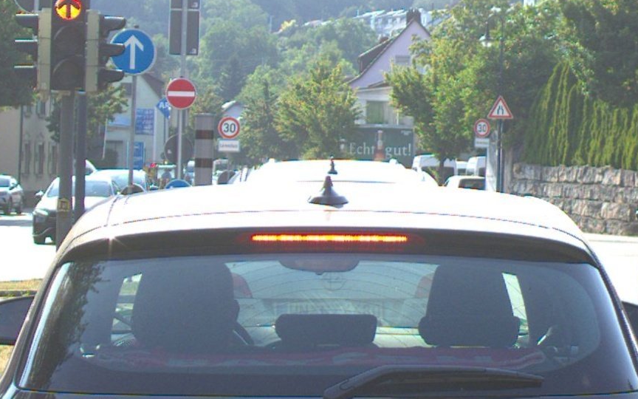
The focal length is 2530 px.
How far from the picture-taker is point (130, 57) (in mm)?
32514

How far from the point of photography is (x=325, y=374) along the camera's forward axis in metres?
5.31

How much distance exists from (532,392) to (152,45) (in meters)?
27.8

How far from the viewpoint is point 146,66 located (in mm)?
32806

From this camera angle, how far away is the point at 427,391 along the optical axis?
498 centimetres

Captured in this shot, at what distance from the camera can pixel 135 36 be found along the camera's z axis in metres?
32.4

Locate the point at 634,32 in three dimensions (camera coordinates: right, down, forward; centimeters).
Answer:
(765, -402, 6121)

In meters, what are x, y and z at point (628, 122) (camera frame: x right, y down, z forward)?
(8.82, -2.18, 71.96)

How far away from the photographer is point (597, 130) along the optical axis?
76.0 metres

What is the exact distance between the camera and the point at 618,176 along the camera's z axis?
235 ft

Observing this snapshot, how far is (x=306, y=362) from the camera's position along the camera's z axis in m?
5.44

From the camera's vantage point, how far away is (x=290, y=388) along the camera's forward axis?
16.8ft

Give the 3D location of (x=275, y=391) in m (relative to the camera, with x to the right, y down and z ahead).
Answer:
(-0.08, 0.38, 5.00)
